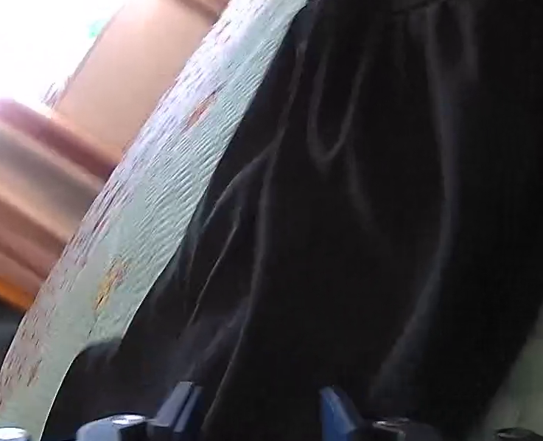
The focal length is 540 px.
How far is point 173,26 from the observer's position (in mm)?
2396

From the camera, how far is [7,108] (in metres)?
2.28

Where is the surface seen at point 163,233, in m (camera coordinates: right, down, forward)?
(-0.097, 0.011, 0.493)

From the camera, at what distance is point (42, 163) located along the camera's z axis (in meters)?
2.35

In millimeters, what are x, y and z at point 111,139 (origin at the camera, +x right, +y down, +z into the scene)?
(-738, -383, 2475)

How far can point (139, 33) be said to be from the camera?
2386 mm

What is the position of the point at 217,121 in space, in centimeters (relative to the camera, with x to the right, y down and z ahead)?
(-5.6, -10.4, 56.9)

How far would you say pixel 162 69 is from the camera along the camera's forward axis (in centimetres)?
244.1

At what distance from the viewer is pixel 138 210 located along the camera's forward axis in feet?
2.39

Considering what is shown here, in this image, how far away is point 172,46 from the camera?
7.945 feet

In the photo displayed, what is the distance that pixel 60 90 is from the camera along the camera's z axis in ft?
7.89

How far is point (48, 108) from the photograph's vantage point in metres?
2.37
